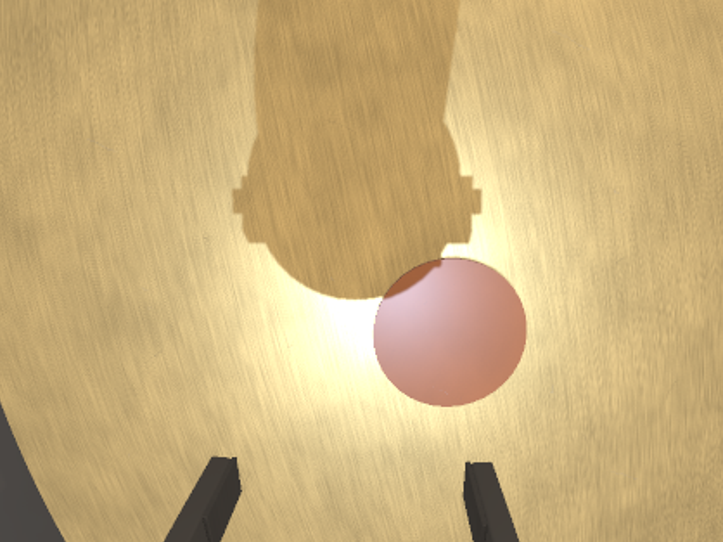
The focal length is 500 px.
Q: From the wrist cam's point of view, where is the surface at column 703, row 23 relative to the gripper's aim, horizontally and vertically in cm?
A: 22.2 cm to the right and 18.7 cm up.
Q: What forward distance along the approach axis separates the fingertips from the surface at column 703, row 23 in cm?
A: 17.6 cm.
Q: do i go right to grab the coaster at column 450, row 331?
A: Yes.
Q: What is the remaining forward travel for the fingers to reach the coaster at column 450, row 331 in cm?
A: 16.7 cm.
